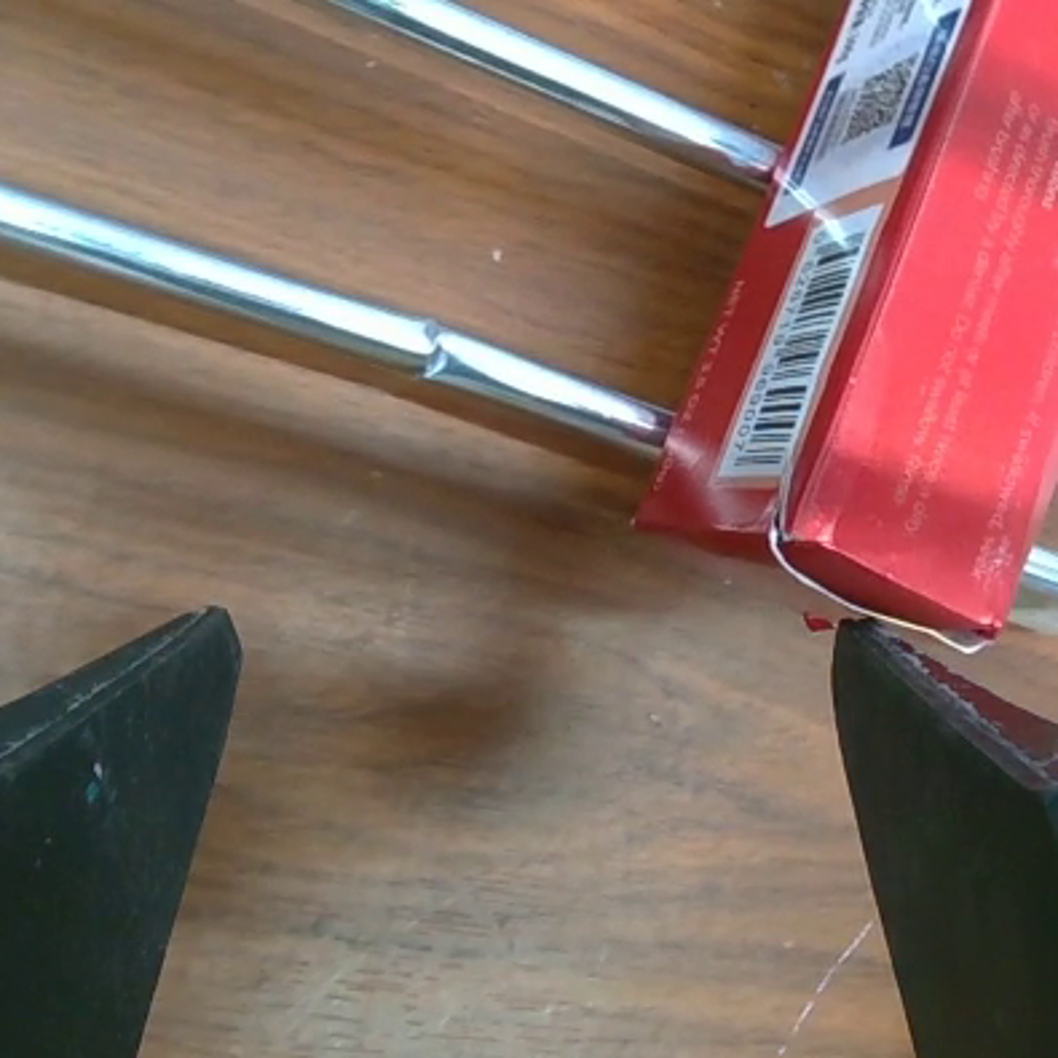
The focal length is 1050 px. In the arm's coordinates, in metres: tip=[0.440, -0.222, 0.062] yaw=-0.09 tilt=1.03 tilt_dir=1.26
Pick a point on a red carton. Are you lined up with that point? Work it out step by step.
Red carton: at (901, 360)
Where the gripper would land if it went straight down: (452, 642)
Offset right in the picture ≈ 0.042 m
Offset up in the picture ≈ 0.039 m
Picture right, in the arm's axes = (cos(yaw), sin(yaw)) = (cos(-0.09), sin(-0.09)) = (0.996, -0.090)
Picture up, in the arm's axes = (-sin(yaw), cos(yaw)) = (0.090, 0.996)
Move = offset right × picture right + offset up × picture up = 0.042 × (0.996, -0.090) + 0.039 × (0.090, 0.996) = (0.045, 0.035) m
Goal = tip + move = (0.440, -0.222) + (0.045, 0.035) = (0.485, -0.187) m
Distance to move = √(0.045² + 0.035²) = 0.057 m
Lined up (within 0.02 m)? 0.057 ≥ 0.02, so no
